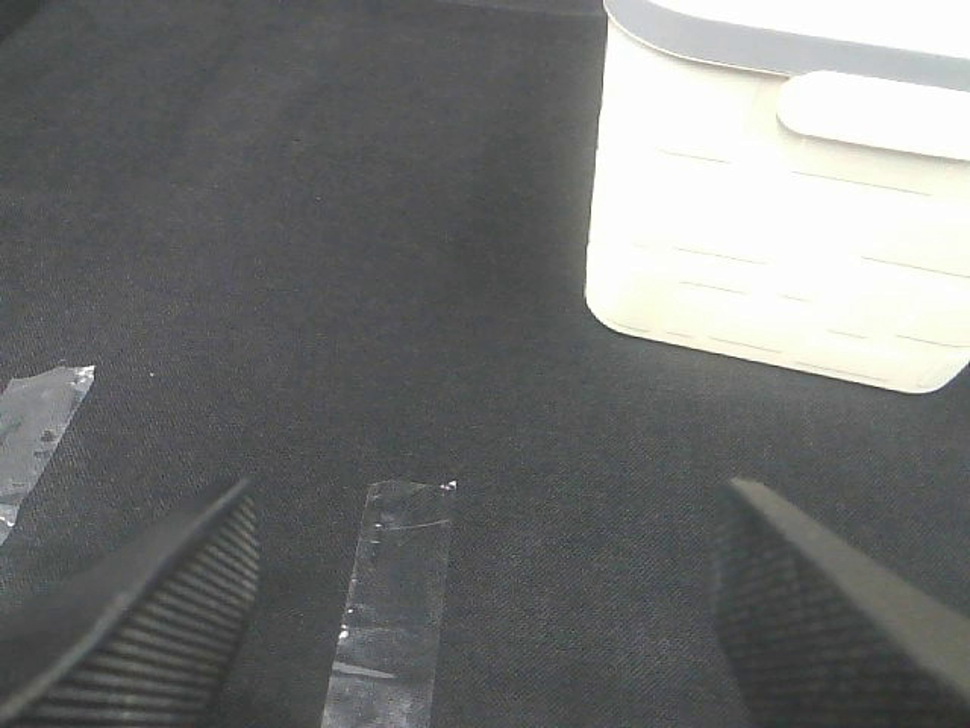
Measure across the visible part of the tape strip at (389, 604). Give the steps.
True span ≈ 4.4 cm
Endpoints: (346, 599), (442, 611)
Span in the image = √((442 - 346)² + (611 - 599)²) = 97 px
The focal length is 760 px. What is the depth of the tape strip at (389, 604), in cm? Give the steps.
Depth = focal length · true span / span in the image = 760 · 4.4 / 97 = 34.5 cm
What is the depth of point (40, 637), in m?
0.074
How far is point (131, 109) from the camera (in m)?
0.573
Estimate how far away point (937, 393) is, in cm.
43.2
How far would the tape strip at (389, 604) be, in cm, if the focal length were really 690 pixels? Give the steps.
Depth = focal length · true span / span in the image = 690 · 4.4 / 97 = 31.3 cm
